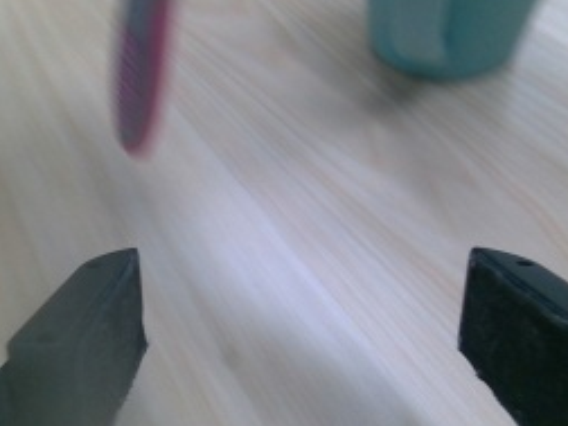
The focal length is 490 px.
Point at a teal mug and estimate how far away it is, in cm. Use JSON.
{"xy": [427, 21], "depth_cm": 16.1}
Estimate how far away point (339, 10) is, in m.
0.255
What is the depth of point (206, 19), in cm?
26.7
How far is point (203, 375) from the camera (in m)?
0.154
